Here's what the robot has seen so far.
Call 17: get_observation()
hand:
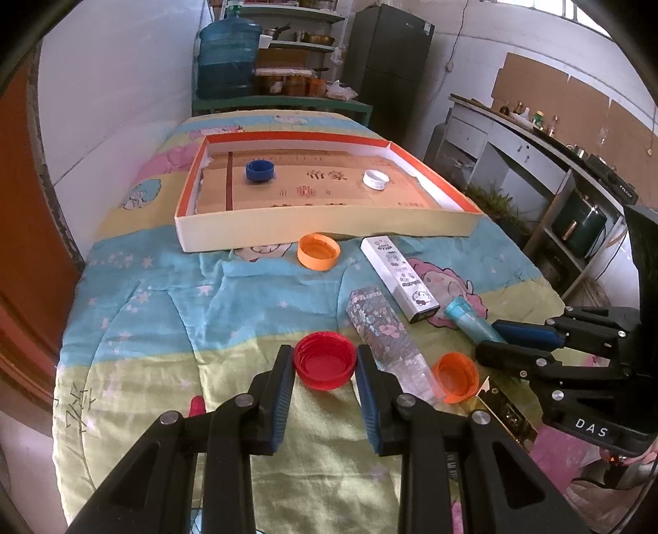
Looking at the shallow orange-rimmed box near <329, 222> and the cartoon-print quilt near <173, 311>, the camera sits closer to the cartoon-print quilt.
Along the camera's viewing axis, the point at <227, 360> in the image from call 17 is 12.2 cm out.
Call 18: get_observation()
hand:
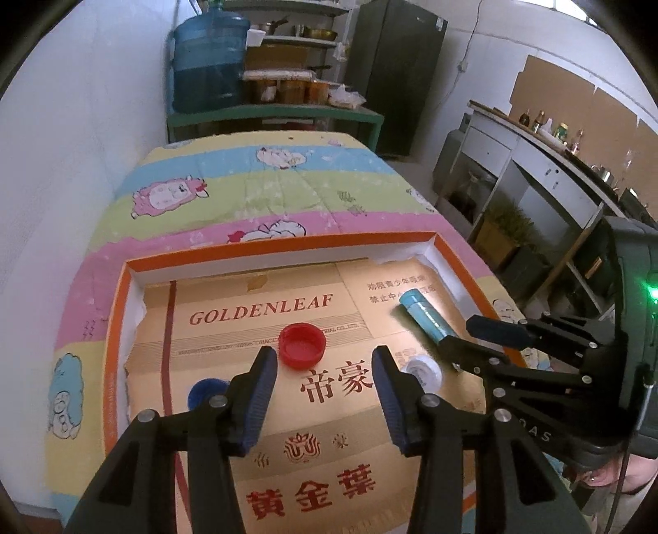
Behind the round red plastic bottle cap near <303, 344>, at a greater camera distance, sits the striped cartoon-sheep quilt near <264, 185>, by 15.3 cm.
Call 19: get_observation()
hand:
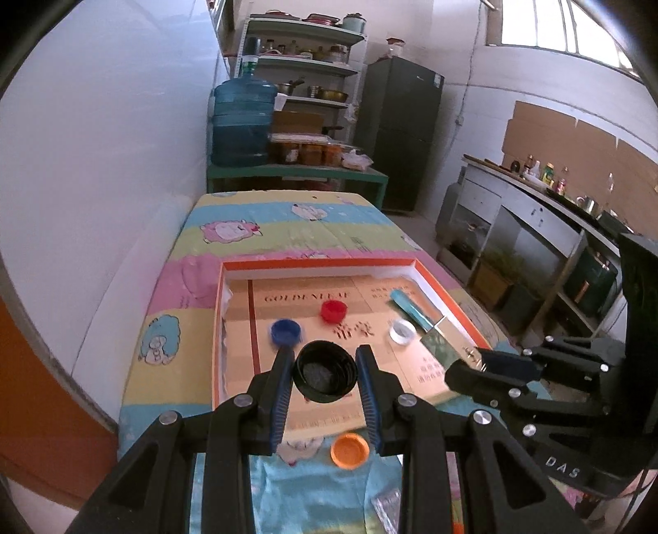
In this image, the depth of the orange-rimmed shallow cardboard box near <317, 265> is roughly 35.3 cm.
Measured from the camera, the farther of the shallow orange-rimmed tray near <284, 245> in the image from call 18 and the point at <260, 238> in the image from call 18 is the point at <260, 238> in the image from call 18.
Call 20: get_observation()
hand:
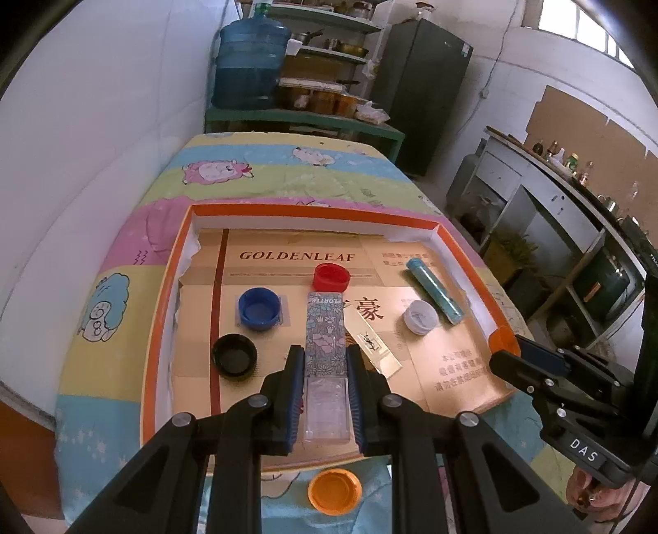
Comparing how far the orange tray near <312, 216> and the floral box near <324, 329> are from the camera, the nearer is the floral box.
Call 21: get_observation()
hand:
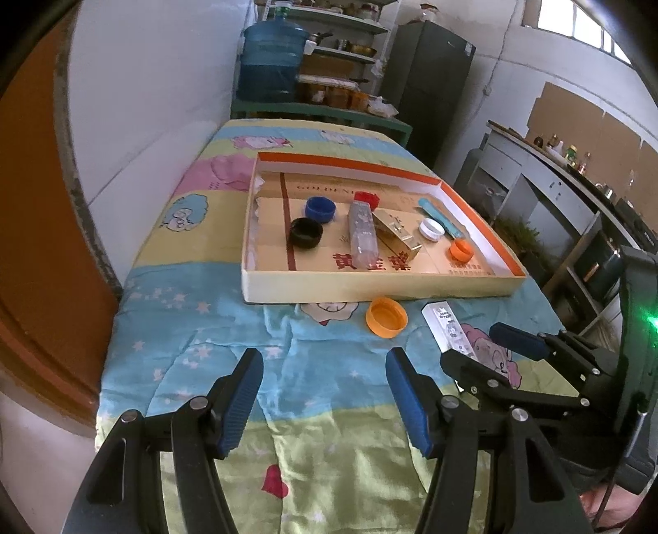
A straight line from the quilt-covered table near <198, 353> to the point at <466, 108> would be 263.8 cm long.
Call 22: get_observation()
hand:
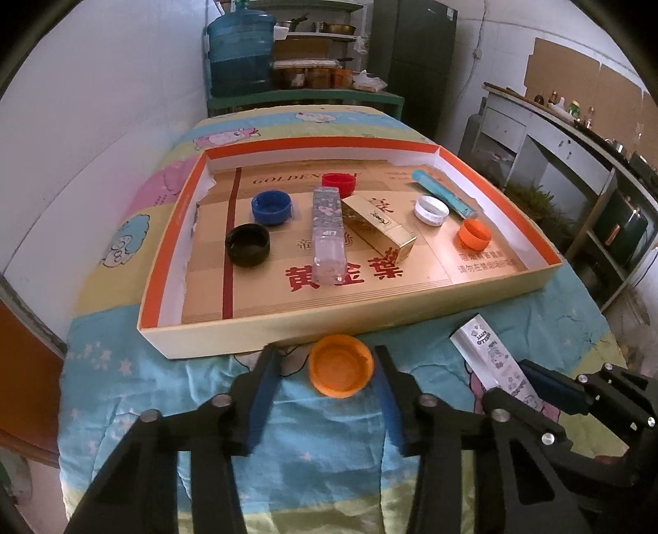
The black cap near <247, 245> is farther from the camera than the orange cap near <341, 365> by 4.2 cm.
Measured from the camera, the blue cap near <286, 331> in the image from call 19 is 25.4 cm away.
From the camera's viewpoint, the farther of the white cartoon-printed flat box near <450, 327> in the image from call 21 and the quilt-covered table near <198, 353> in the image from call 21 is the white cartoon-printed flat box.
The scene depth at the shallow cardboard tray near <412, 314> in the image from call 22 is 12.7 cm.
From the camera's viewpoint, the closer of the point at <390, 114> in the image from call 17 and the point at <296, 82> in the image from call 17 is the point at <296, 82> in the image from call 17.
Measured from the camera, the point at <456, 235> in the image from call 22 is 19.5 cm away.
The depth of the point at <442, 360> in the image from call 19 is 14.5 cm.
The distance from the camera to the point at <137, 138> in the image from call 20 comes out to 23.5 cm.
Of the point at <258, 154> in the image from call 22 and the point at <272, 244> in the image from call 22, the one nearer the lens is the point at <272, 244> in the image from call 22.
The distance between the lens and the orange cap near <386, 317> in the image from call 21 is 18.2 cm.
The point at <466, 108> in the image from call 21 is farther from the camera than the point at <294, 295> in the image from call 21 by 144.9 cm.
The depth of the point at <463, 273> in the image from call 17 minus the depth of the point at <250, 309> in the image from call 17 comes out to 5.9 cm.
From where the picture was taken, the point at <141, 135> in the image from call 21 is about 15.4 cm away.
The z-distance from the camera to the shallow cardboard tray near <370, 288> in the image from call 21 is 18.1 cm.
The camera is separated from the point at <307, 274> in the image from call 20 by 22.4 cm.
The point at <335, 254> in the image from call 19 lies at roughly 42.9 cm from the camera.
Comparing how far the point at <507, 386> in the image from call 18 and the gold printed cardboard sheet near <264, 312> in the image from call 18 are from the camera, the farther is the gold printed cardboard sheet near <264, 312> in the image from call 18.
